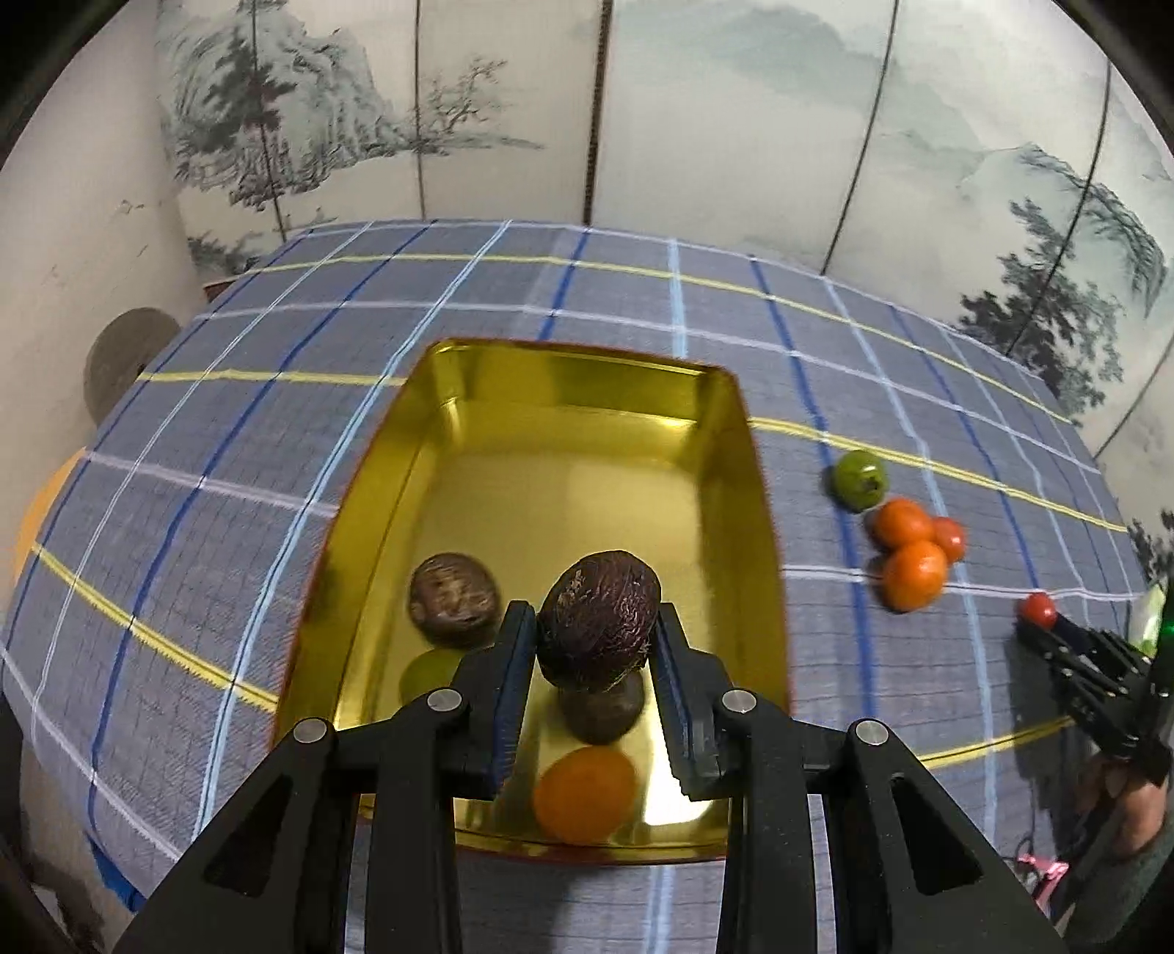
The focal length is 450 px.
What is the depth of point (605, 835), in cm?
12.1
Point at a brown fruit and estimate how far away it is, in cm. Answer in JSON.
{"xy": [596, 617], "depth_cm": 10.6}
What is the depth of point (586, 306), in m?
0.362
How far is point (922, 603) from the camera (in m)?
0.190
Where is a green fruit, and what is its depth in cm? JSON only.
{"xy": [858, 475], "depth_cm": 23.0}
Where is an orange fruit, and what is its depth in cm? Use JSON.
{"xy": [585, 796], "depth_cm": 12.7}
